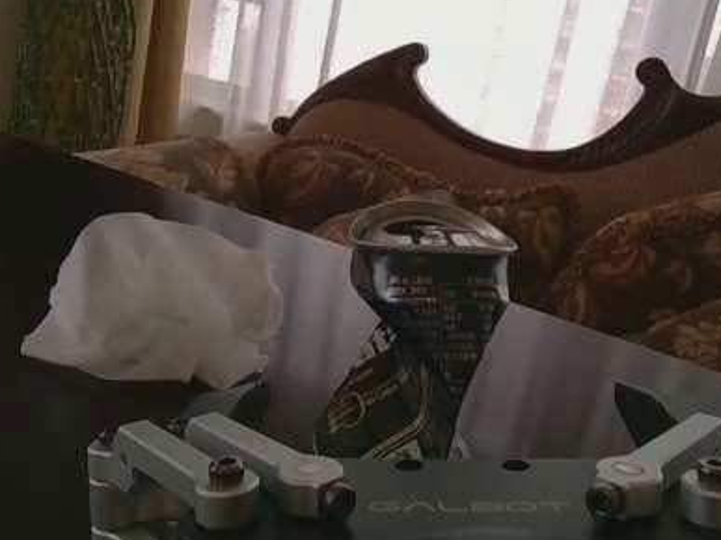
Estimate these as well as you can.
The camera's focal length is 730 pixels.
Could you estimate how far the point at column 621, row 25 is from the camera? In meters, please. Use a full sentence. Measured from the camera, the point at column 621, row 25 is 2.015 meters away.
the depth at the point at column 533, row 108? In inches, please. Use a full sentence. The point at column 533, row 108 appears at a camera distance of 86.0 inches.
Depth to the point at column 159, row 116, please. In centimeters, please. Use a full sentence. Seen from the camera, the point at column 159, row 116 lies at a depth of 270.8 centimeters.
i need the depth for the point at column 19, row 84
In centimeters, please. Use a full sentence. The camera is separated from the point at column 19, row 84 by 203.7 centimeters.
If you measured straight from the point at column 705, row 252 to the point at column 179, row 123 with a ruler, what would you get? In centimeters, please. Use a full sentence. A straight line from the point at column 705, row 252 to the point at column 179, row 123 would be 204.1 centimeters long.
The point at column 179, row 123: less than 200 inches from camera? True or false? true
